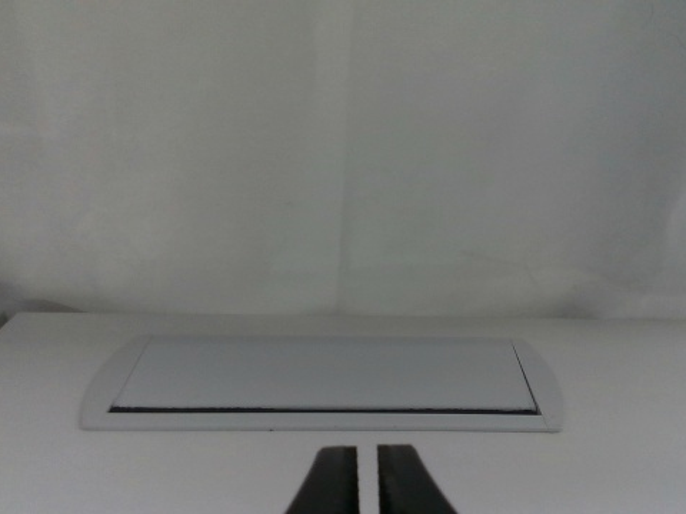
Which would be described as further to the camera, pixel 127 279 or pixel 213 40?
pixel 127 279

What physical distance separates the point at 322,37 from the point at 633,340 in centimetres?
34.9

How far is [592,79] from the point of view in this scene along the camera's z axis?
1.573 feet

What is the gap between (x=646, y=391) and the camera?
463 millimetres

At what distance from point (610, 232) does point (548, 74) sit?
5.92 inches

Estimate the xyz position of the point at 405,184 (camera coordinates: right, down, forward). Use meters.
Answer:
(0.050, -0.058, 0.520)

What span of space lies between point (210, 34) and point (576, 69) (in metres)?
0.269

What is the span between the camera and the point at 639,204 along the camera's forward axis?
52.7 centimetres

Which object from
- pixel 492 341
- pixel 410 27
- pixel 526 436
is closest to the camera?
pixel 526 436

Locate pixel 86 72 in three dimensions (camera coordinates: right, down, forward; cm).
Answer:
(-18.8, -13.6, 49.2)

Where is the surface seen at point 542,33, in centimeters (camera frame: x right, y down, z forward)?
(14.5, -16.3, 46.4)

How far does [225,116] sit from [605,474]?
0.364 meters

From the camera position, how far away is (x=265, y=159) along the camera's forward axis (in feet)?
1.688

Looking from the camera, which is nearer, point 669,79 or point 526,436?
point 526,436

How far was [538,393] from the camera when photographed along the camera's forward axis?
0.460m

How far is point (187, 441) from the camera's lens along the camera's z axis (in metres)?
0.415

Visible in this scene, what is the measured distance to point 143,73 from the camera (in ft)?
1.604

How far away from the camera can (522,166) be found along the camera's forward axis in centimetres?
51.3

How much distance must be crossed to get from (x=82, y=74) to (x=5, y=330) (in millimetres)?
223

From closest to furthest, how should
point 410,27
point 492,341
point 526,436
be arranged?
point 526,436 < point 410,27 < point 492,341

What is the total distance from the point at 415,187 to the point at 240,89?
0.505 feet

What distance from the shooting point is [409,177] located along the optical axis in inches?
20.38

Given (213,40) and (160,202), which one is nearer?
(213,40)
